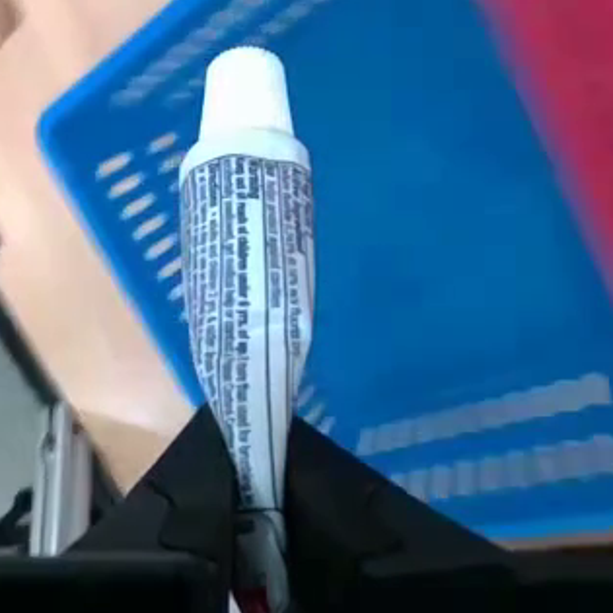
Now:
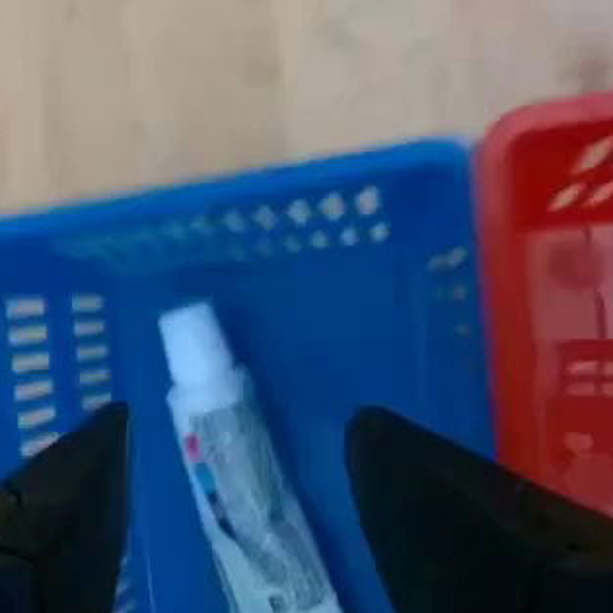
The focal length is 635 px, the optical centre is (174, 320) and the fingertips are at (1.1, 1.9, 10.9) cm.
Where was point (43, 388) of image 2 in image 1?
[153, 225]
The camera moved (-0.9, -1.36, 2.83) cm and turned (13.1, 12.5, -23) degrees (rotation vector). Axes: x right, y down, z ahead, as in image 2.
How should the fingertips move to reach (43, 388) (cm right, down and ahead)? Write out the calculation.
In image 1: (153, 225)
Lens distortion: small
With the camera's turn undone = (153, 225) rotated by (-13.1, -12.5, 23) degrees = (26, 338)
Disparity in y = 338 − 388 = -50 px
Pixels from centre = 338 − 320 = 18 px
Depth = (focal length × move down − pixels from centre × move ahead) ÷ disparity = (635 × (-1.36) − 18 × 2.83) ÷ (-50) = (-863.6 − 50.94) ÷ (-50) = -914.54 ÷ (-50) = 18.3 cm
Right of the camera = (x − centre x) × depth ÷ focal length = (43 − 174) × 18.3 ÷ 635 = -3.8 cm
Down from the camera = (y − centre y) × depth ÷ focal length = (388 − 320) × 18.3 ÷ 635 = 2.0 cm
From the fingertips = (right, down, depth) − fingertips = (-3.8, 2.0, 18.3) − (1.1, 1.9, 10.9) = (-4.9, 0.1, 7.4) cm
Between the fingers? no
